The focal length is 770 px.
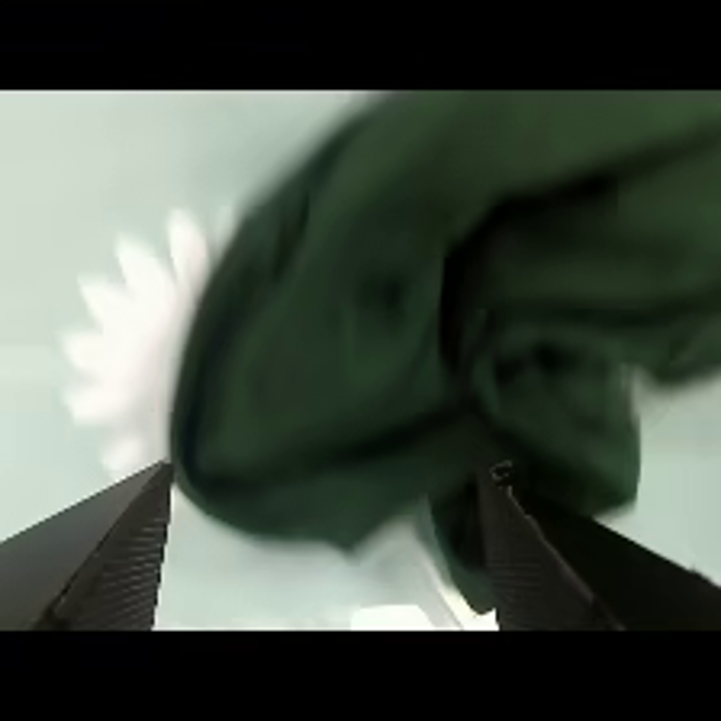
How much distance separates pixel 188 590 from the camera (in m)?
0.297

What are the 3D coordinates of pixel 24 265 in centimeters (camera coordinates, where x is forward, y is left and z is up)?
(26.5, 10.7, 3.7)

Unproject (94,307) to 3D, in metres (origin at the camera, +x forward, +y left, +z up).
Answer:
(0.273, 0.085, 0.023)

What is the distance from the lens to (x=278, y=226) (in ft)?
0.936

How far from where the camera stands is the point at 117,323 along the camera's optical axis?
0.905ft

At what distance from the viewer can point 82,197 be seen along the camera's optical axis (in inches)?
10.62

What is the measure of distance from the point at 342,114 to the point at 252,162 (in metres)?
0.041

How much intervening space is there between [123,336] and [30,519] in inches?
2.87

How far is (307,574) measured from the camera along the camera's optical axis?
1.024 feet

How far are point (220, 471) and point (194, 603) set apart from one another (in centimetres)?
5.6

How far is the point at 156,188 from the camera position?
0.911 ft

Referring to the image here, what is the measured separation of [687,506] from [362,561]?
166 mm

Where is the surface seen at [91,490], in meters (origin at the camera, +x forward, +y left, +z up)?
(0.279, 0.088, -0.043)

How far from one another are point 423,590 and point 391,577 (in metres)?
0.017

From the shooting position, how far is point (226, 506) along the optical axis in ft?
0.945

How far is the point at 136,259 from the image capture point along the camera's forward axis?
27.7 cm

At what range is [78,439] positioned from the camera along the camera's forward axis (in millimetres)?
275
